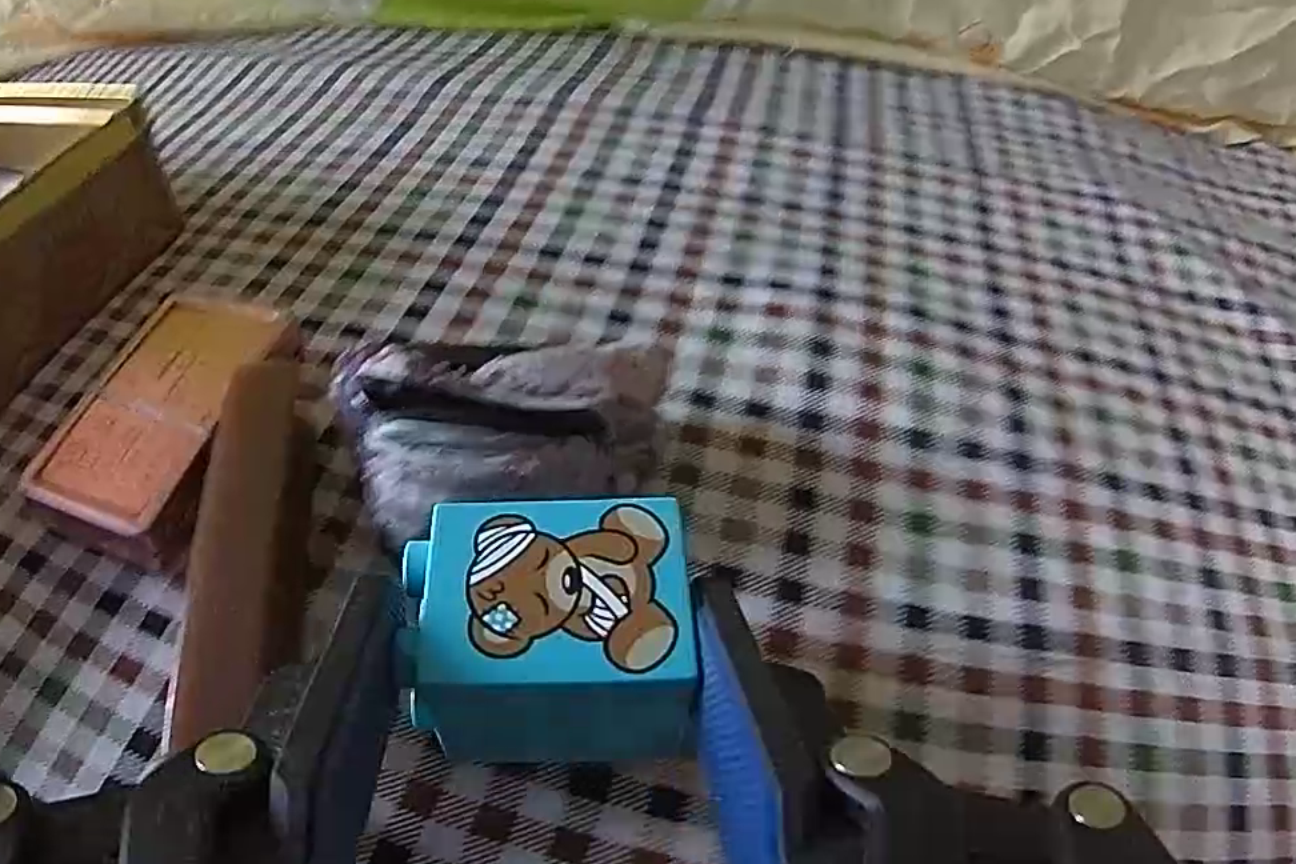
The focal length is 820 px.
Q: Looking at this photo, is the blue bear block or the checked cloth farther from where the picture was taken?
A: The checked cloth.
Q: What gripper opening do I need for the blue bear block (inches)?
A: 1.5 inches.
